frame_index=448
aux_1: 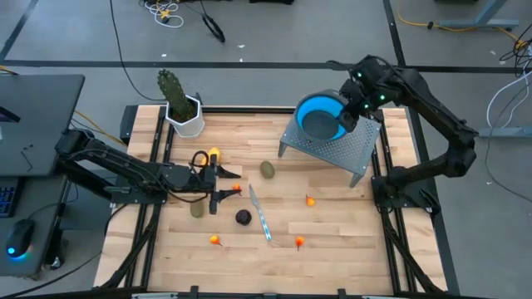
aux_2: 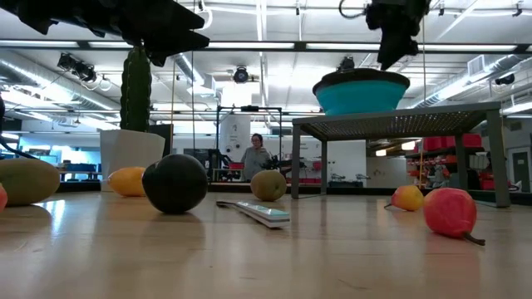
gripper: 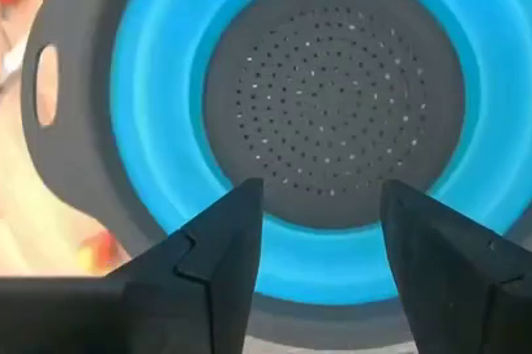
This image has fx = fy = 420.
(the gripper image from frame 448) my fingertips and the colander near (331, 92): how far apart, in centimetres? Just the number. 12.8
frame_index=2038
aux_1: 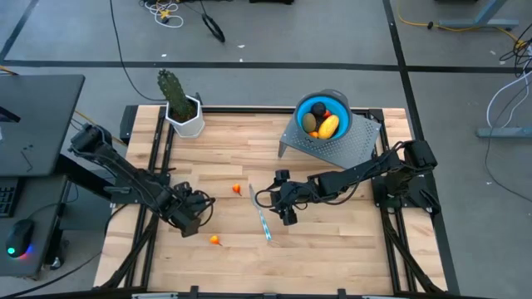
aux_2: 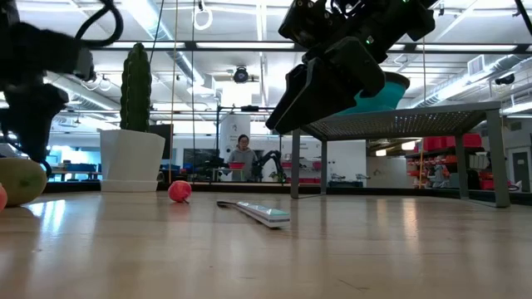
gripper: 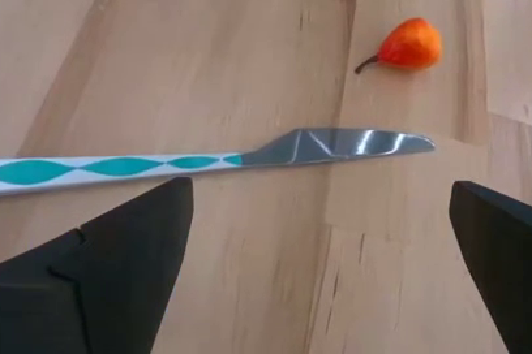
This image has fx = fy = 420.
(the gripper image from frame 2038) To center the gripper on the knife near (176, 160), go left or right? left
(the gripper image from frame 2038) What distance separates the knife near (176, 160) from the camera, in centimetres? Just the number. 18.8
